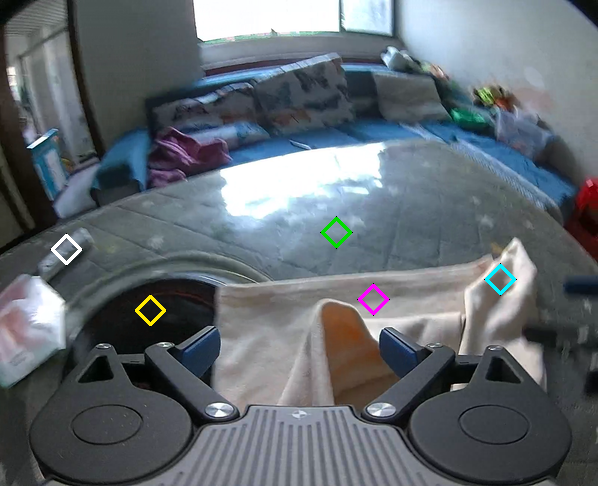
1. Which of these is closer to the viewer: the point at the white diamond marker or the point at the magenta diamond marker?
point at the magenta diamond marker
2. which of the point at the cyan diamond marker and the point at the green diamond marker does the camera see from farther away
point at the green diamond marker
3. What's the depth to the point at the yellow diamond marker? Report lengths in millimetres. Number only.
241
